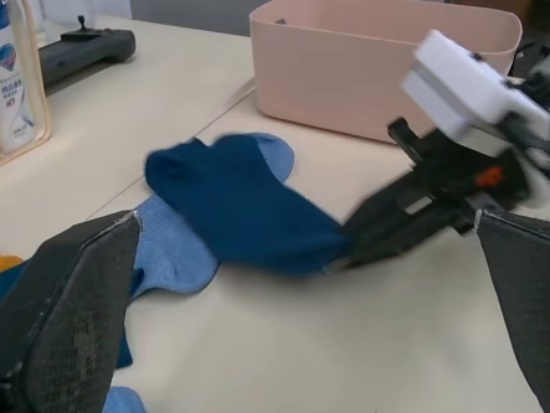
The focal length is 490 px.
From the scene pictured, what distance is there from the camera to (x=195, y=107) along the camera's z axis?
511 millimetres

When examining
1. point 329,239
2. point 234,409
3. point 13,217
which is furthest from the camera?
point 13,217

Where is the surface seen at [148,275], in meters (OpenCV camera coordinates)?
(-0.075, 0.041, 0.290)

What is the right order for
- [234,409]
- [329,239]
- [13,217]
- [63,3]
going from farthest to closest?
[63,3] > [13,217] > [329,239] > [234,409]

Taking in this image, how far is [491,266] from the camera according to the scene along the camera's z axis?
3.85 inches

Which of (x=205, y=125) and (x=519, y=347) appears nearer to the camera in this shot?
(x=519, y=347)

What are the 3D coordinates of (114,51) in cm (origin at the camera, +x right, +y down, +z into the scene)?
(-20.0, -19.4, 60.0)

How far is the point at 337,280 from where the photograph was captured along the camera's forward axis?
298mm

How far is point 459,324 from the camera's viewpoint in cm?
27.2

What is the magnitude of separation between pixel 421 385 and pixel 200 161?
0.776 ft

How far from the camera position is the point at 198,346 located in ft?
0.849

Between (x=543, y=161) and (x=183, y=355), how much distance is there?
7.40 inches

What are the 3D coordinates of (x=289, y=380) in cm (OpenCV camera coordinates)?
(0.7, 8.3, 24.2)

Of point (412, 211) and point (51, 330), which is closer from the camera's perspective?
point (51, 330)

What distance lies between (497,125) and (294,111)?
0.987ft

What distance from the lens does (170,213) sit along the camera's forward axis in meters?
0.345

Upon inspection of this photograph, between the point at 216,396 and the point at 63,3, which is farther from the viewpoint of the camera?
the point at 63,3

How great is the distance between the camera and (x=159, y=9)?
870 mm

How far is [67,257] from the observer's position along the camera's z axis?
0.072 m

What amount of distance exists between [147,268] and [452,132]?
0.190m

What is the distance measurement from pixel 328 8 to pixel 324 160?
23.5cm

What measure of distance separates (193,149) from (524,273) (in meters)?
0.353

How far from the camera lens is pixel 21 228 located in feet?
1.106
